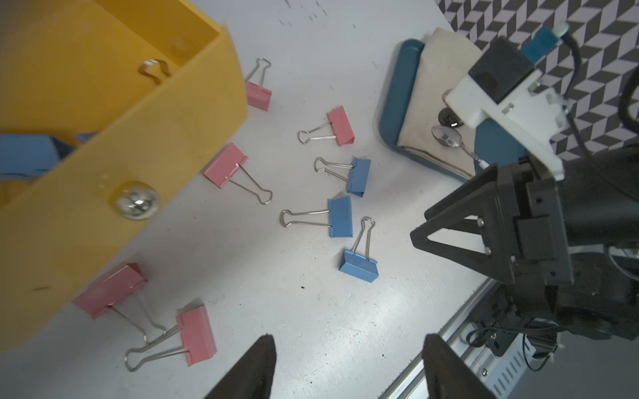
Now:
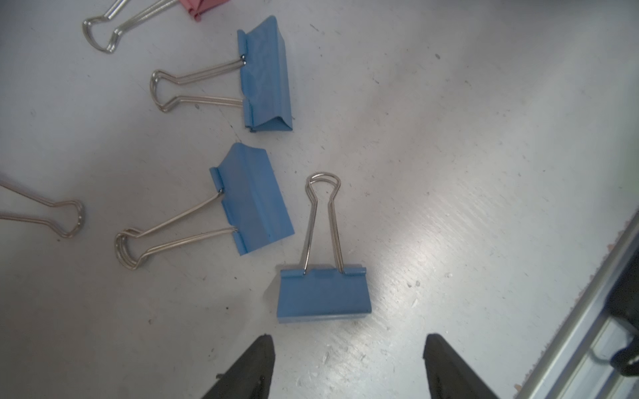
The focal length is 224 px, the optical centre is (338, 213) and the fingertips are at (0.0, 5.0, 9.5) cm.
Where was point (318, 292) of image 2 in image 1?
[357, 263]
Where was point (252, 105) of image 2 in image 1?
[351, 183]
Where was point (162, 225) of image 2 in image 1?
[300, 213]
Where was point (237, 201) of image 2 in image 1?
[334, 215]
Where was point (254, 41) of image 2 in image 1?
[359, 162]
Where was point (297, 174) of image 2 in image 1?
[359, 214]
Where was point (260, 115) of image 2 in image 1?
[353, 188]
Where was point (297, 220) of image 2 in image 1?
[354, 232]
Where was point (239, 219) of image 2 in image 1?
[333, 223]
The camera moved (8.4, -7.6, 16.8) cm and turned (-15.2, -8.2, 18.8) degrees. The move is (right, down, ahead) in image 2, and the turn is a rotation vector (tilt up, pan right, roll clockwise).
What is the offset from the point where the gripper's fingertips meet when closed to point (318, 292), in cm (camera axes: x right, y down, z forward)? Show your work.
In image 1: (357, 263)
Lens distortion: small
Without the rotation = (357, 263) rotated by (15.2, 8.2, -18.8) degrees = (394, 190)
Parallax in y = 190 - 292 = -102 px
Pixels from centre = 190 - 213 = -23 px
Depth = (focal length * move down - pixels from centre * move ahead) / parallax = (224 * (-7.6) - (-23) * 16.8) / (-102) = (-1702.4 - (-386.4)) / (-102) = -1316 / (-102) = 12.9 cm
Right of the camera ≈ -1.1 cm
Down from the camera ≈ 4.2 cm
From the fingertips = (right, down, depth) - fingertips = (-1.1, 4.2, 12.9) - (0.0, 5.0, 9.5) = (-1.1, -0.8, 3.4) cm
Between the fingers? no
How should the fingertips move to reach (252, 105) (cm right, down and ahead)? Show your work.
In image 1: (351, 183)
Lens distortion: small
Without the rotation = (351, 183) rotated by (15.2, 8.2, -18.8) degrees = (364, 110)
Parallax in x = 364 - 252 = 112 px
Pixels from centre = 364 - 338 = 26 px
Depth = (focal length * move right - pixels from centre * move ahead) / parallax = (224 * 8.4 - 26 * 16.8) / 112 = (1881.6 - 436.8) / 112 = 1444.8 / 112 = 12.9 cm
Right of the camera ≈ -5.0 cm
Down from the camera ≈ -5.9 cm
From the fingertips = (right, down, depth) - fingertips = (-5.0, -5.9, 12.9) - (0.0, 5.0, 9.5) = (-5.0, -10.9, 3.4) cm
Between the fingers? no
